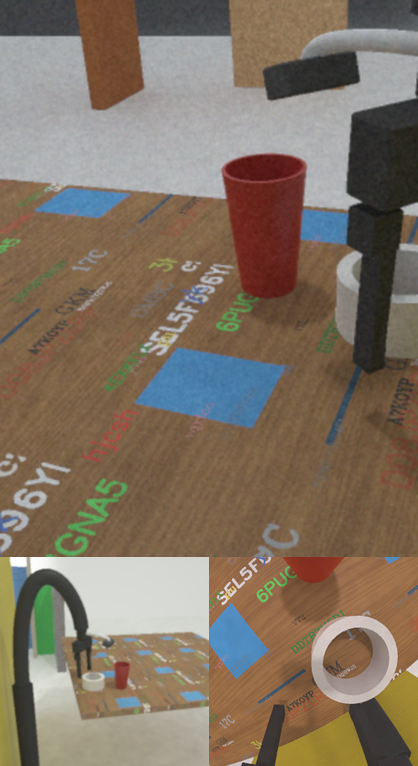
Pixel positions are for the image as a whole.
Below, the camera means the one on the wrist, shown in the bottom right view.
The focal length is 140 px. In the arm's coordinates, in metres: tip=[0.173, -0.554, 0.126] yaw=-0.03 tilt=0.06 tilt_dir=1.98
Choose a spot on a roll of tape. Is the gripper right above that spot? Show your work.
Roll of tape: pixel (370, 676)
Where the gripper would land: (316, 696)
Gap right in the picture: about 0.070 m
Gap up in the picture: about 0.040 m
Picture right, in the arm's axes = (cos(yaw), sin(yaw)) = (cos(-0.03), sin(-0.03)) = (1.000, -0.030)
Picture up, in the arm's axes = (-sin(yaw), cos(yaw)) = (0.030, 1.000)
Move = gap right * picture right + gap up * picture up = 0.070 * (1.000, -0.030) + 0.040 * (0.030, 1.000) = (0.071, 0.038) m
Target = tip + move = (0.173, -0.554) + (0.071, 0.038) = (0.244, -0.516) m
Distance to move = sqrt(0.071^2 + 0.038^2) = 0.081 m
Lined up (within 0.02 m)? 0.081 >= 0.02, so no
